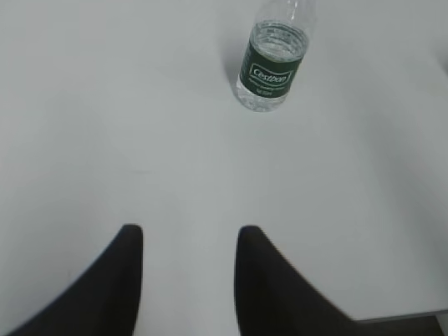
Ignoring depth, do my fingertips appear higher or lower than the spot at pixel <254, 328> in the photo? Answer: higher
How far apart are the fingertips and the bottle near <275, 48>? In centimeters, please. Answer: 31.6 centimeters
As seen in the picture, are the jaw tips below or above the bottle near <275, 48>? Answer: below
